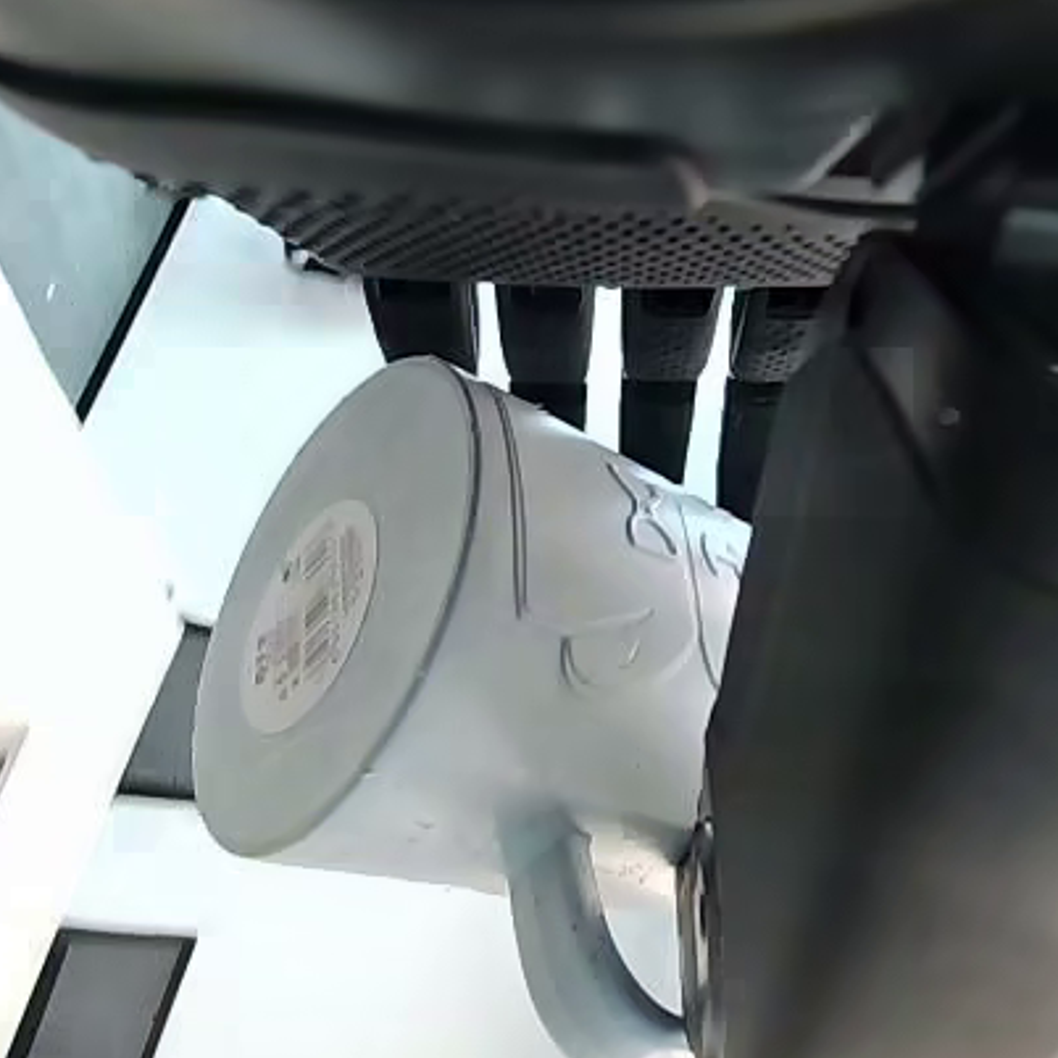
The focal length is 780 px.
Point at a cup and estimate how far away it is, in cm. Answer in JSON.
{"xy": [461, 672], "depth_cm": 8.2}
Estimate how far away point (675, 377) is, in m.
0.145
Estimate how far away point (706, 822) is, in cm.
8.5
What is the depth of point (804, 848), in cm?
6.1
